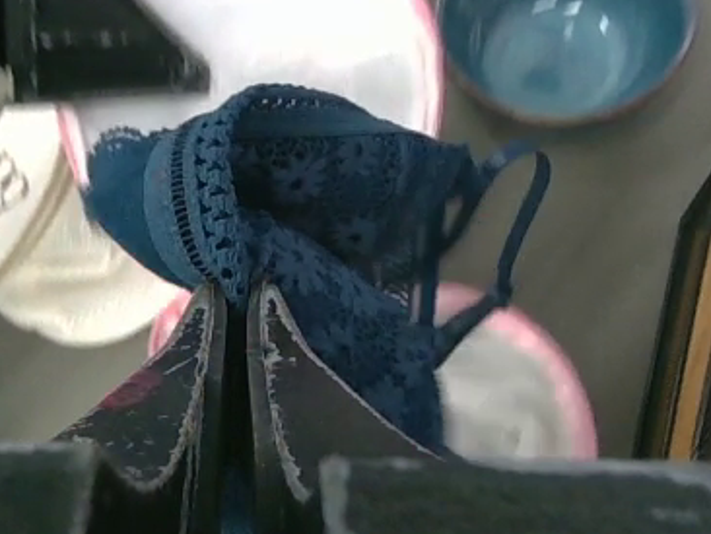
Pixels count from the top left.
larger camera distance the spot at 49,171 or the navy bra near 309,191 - The spot at 49,171.
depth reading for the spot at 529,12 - 19.7 inches.
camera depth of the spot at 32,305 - 18.7 inches.
